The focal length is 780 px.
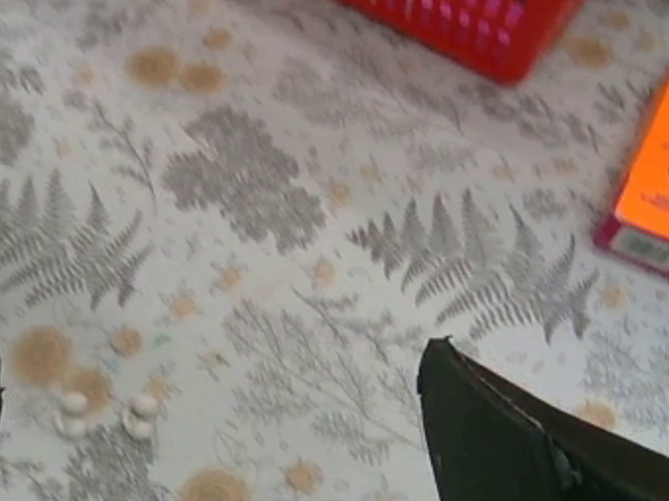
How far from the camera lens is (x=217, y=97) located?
0.569 meters

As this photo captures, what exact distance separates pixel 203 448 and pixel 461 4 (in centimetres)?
33.2

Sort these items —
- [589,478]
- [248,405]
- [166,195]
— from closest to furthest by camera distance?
[589,478], [248,405], [166,195]

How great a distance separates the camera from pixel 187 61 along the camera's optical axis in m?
0.582

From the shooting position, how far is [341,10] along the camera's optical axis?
1.992 feet

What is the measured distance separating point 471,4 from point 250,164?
17.8 centimetres

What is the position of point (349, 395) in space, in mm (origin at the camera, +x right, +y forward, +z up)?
(8, 473, -88)

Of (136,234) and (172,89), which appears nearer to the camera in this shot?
(136,234)

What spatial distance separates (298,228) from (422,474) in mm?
176

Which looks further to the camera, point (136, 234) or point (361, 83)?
point (361, 83)

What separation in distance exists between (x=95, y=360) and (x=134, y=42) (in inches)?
10.23

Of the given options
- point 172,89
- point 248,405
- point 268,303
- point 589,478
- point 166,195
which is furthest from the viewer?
point 172,89

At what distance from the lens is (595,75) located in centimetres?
58.4

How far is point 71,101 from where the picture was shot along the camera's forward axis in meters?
0.564

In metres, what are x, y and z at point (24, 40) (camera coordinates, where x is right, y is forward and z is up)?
(-0.246, 0.589, 0.168)

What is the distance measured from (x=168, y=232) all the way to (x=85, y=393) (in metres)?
0.122

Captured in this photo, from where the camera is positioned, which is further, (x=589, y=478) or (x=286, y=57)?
(x=286, y=57)

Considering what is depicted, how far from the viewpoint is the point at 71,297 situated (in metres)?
0.494

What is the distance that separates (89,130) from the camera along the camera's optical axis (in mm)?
553

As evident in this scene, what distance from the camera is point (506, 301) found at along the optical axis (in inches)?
19.87

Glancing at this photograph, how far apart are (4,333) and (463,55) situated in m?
0.373

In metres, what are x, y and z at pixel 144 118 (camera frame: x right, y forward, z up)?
(-0.140, 0.558, 0.097)

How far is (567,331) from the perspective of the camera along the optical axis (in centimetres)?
49.8
